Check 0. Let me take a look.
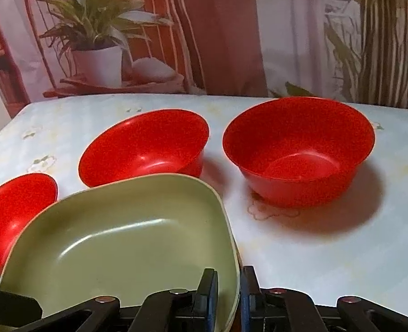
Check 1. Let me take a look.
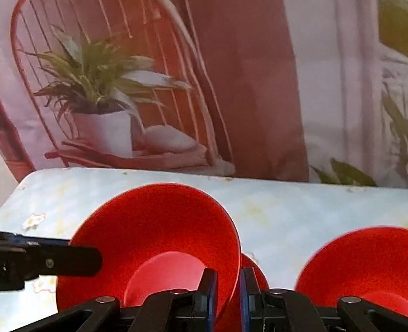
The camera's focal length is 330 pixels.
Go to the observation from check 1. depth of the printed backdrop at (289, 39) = 13.3 inches
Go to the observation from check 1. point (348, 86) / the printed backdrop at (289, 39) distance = 3.2 inches
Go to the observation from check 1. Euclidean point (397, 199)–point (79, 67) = 18.9 inches
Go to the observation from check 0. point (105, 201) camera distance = 8.6 inches
